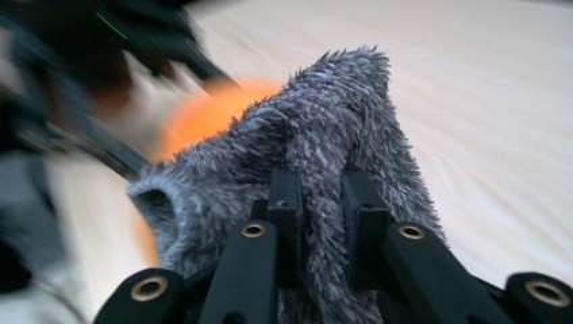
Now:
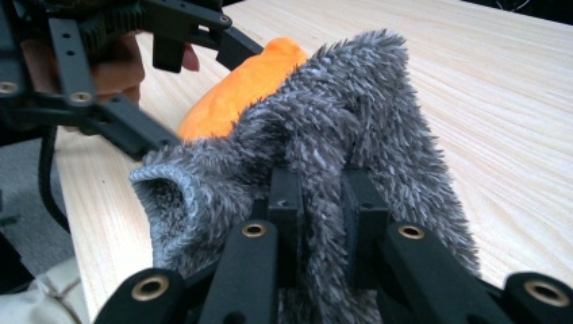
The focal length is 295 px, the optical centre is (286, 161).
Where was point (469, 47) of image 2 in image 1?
[458, 31]
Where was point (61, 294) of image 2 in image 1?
[68, 297]
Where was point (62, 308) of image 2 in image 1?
[67, 308]
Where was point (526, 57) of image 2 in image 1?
[516, 36]
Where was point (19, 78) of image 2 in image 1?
moved
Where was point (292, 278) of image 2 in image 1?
on the gripper
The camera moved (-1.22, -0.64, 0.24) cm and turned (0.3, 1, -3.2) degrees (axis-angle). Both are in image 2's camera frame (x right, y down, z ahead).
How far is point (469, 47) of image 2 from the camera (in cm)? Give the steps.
Match in image 1: (458, 31)
Lens distortion: small
With the camera's turn undone = (458, 31) rotated by (-0.3, -1, 3.2) degrees = (458, 44)
Shift in x = 458 - 469 = -11 px
Pixels from centre = 458 - 286 = 172 px
Depth = (focal length × move right - pixels from centre × move ahead) / shift = (295 × (-1.22) - 172 × 0.24) / (-11) = (-359.9 - 41.28) / (-11) = -401.18 / (-11) = 36.5 cm
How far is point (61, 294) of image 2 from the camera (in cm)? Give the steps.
Match in image 1: (68, 297)
Lens distortion: small
With the camera's turn undone = (68, 297) rotated by (-0.3, -1, 3.2) degrees = (52, 288)
Shift in x = 52 - 61 = -9 px, too small to triangulate
Depth ≈ 28.8 cm
